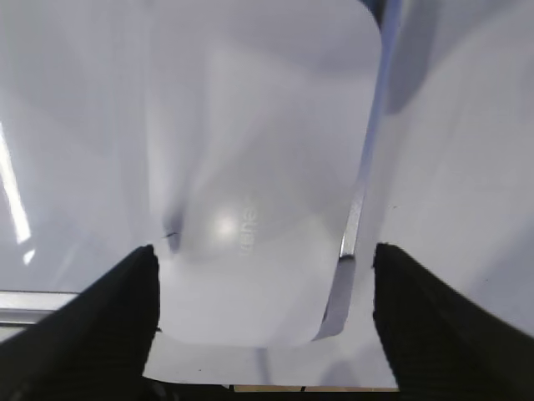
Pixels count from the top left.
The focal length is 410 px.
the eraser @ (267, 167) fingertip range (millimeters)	31
